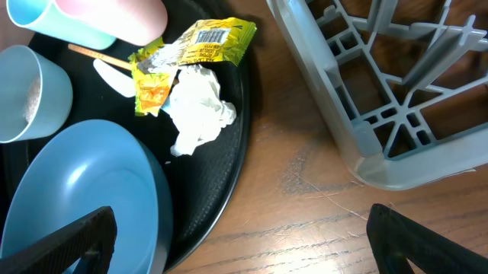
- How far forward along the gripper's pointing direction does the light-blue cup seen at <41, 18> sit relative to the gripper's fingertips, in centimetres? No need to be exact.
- Roughly 17 centimetres
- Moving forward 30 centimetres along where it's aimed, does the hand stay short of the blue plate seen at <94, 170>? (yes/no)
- No
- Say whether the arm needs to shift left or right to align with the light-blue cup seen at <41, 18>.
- Left
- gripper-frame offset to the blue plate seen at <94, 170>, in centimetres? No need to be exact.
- 17 centimetres left, 8 centimetres down, 16 centimetres forward
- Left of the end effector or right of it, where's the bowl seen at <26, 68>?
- Left
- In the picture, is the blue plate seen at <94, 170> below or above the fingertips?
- Above
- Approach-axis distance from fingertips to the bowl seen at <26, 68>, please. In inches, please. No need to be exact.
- Roughly 10 inches
